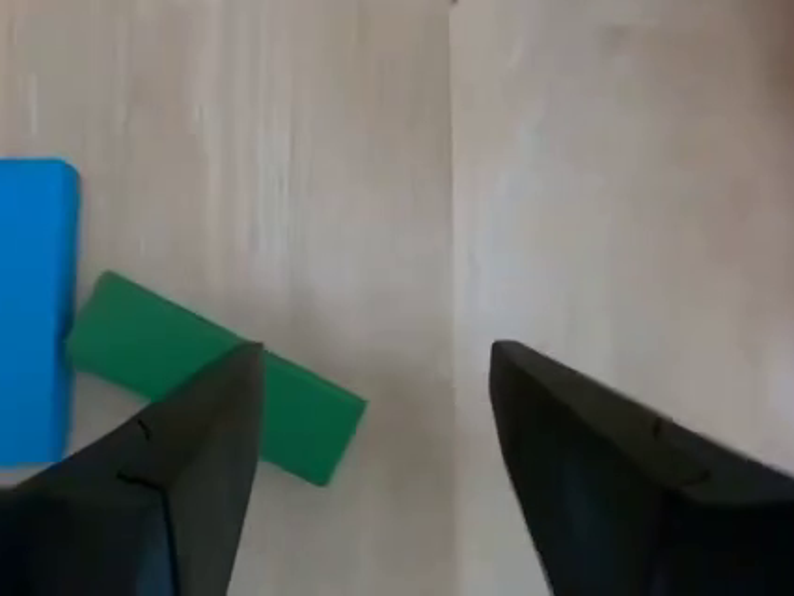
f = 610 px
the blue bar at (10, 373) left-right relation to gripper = left
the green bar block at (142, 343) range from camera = 15 centimetres
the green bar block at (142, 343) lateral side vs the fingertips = left
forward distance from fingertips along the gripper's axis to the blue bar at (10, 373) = 3 centimetres
